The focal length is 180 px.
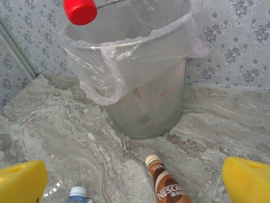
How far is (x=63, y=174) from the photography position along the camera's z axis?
17.26 inches

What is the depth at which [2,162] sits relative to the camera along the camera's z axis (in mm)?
500

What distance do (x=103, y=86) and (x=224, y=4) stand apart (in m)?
0.346

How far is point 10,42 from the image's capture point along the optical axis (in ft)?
2.418

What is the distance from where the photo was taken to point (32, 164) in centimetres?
8.4

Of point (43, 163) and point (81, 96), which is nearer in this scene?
point (43, 163)

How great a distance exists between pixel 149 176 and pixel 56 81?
1.862 ft

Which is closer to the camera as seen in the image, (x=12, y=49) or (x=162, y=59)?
(x=162, y=59)

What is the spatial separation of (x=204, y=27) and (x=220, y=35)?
48 mm

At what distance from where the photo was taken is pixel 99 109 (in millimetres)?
581

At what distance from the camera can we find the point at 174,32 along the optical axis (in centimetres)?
27.8

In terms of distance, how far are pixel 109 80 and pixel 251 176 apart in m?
0.248

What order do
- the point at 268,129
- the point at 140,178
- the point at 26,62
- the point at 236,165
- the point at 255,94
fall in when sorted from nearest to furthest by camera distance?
the point at 236,165 → the point at 140,178 → the point at 268,129 → the point at 255,94 → the point at 26,62

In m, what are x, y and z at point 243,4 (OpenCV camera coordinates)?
(0.247, -0.221, 0.404)

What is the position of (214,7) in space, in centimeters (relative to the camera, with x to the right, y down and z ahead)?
(19.2, -22.6, 42.7)

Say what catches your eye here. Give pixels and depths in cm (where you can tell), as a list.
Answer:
- brown Nescafe bottle (168,191): 31.3 cm
- bin (145,103): 38.8 cm
- clear liner (123,53)

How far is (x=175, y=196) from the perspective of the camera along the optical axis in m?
0.303

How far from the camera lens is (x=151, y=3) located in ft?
1.433
